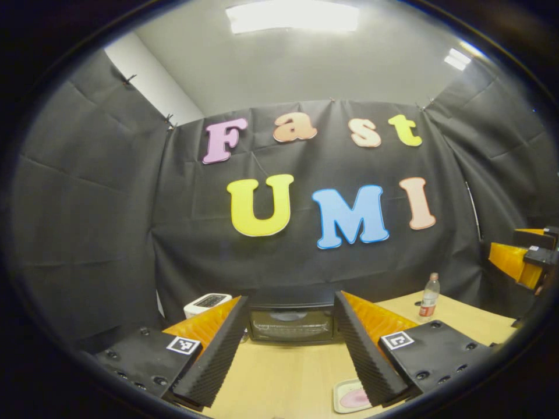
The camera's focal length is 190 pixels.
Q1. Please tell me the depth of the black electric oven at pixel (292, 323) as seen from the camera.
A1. around 50.1 cm

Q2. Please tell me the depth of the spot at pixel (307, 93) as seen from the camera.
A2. around 201.3 cm

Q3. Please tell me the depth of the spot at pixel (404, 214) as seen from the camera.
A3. around 84.5 cm

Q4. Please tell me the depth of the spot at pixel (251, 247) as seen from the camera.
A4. around 91.4 cm

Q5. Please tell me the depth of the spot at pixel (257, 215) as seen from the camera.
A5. around 95.6 cm

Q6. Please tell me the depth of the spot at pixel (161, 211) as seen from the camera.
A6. around 98.7 cm

